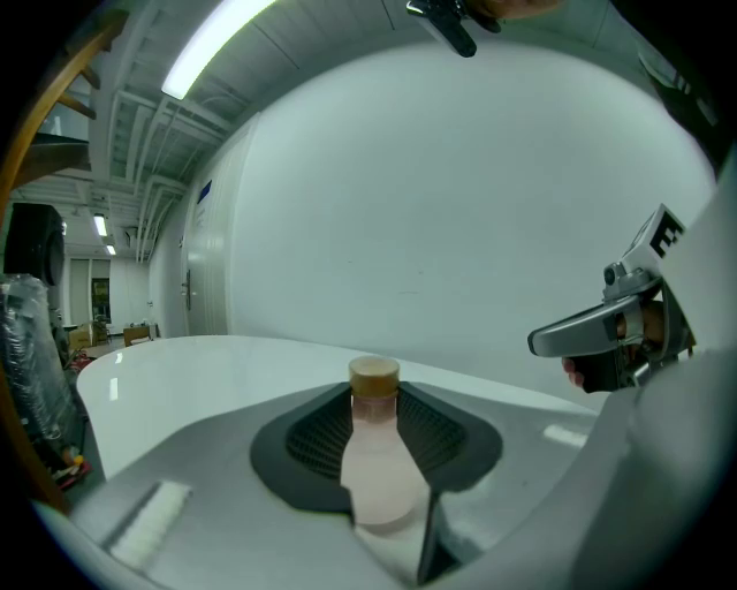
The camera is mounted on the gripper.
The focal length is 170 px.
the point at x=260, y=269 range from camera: 61.0 centimeters.
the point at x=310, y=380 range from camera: 30.3 centimeters.
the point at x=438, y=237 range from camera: 39.1 centimeters.
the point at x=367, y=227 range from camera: 45.2 centimeters.
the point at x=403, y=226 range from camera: 41.9 centimeters.
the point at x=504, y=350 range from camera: 34.3 centimeters.
